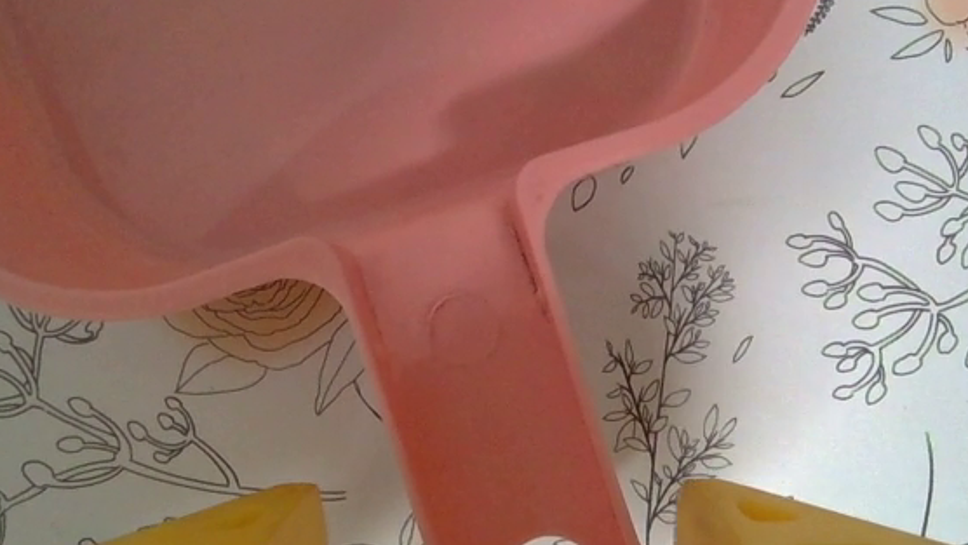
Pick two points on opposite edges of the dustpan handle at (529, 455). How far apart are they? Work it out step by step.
Actual span ~ 2.5 cm
Edge pixels: (410, 497), (600, 432)
Span in the image = sqrt((600 - 410)**2 + (497 - 432)**2) = 201 px
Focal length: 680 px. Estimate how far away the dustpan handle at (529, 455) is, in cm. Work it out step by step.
Distance from the camera = focal length * actual span / span in the image = 680 * 2.5 / 201 = 8.5 cm
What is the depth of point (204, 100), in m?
0.119
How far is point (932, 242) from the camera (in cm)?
12.4
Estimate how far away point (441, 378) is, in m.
0.084
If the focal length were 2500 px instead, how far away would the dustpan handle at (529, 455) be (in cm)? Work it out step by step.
Distance from the camera = focal length * actual span / span in the image = 2500 * 2.5 / 201 = 31.1 cm
